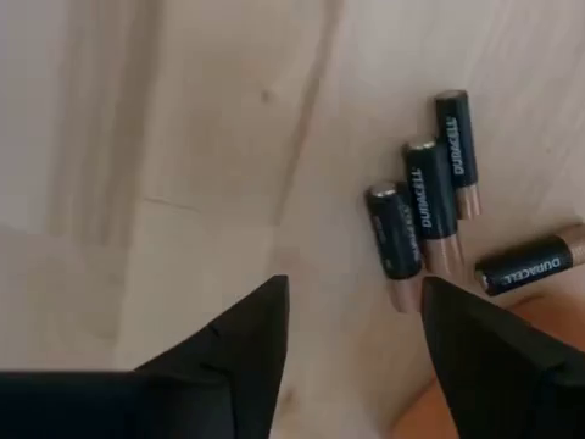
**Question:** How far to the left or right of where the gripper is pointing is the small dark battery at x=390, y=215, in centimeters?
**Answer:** Right: 1.3 cm

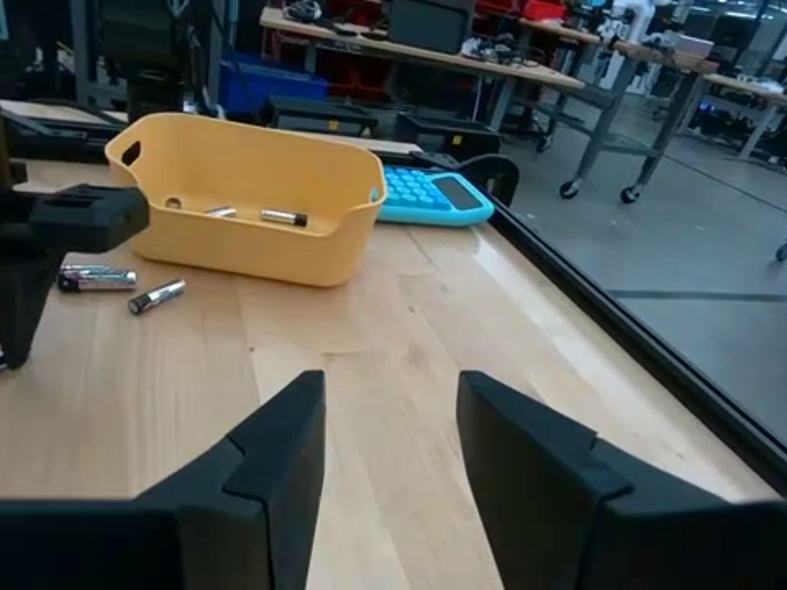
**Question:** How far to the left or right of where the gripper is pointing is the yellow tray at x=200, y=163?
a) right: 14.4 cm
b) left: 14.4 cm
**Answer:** b)

